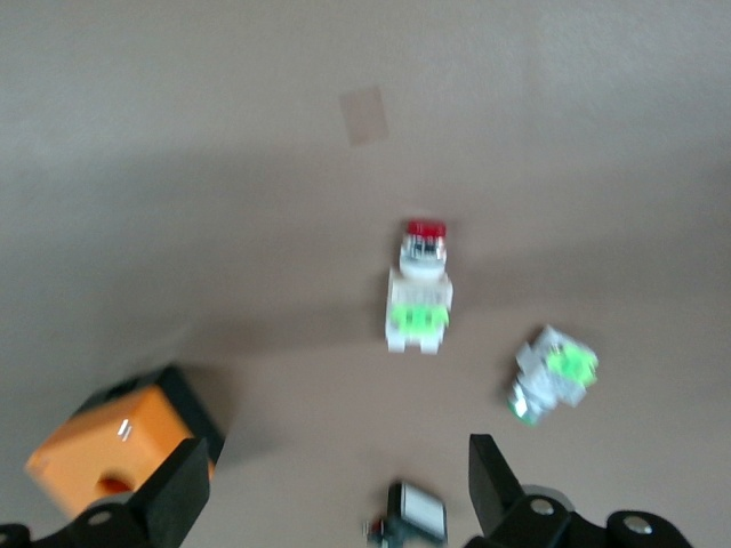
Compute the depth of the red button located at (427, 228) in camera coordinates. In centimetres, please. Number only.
26.3
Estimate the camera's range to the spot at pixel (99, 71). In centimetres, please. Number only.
24.2
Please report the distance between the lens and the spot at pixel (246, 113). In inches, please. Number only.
9.9
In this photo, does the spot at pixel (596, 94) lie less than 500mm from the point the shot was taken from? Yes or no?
Yes
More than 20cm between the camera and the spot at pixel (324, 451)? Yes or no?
Yes
